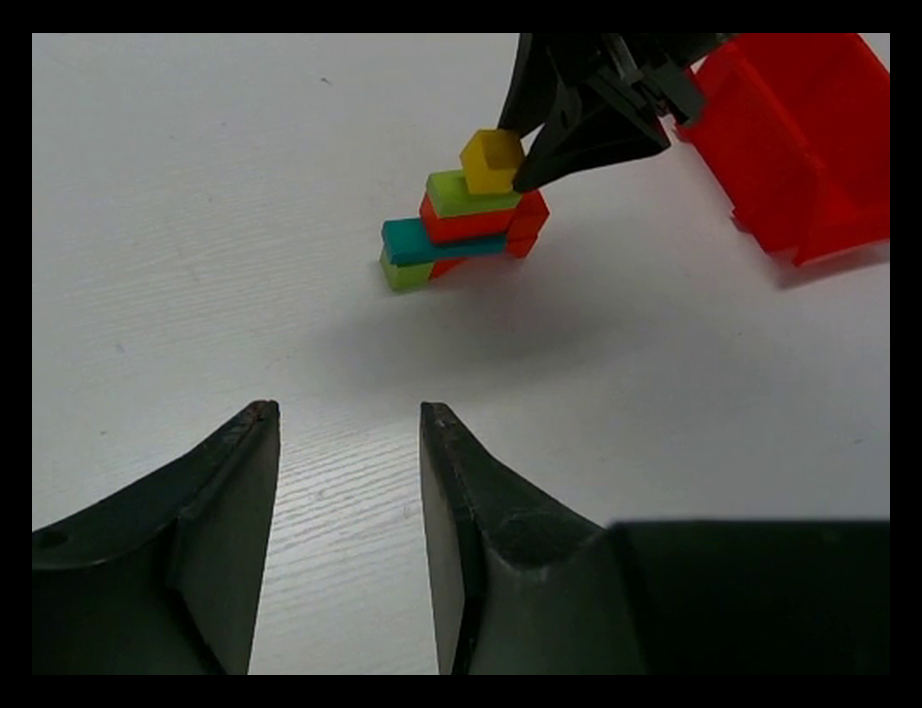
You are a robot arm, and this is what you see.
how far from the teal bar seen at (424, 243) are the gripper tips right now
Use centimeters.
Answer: 28 cm.
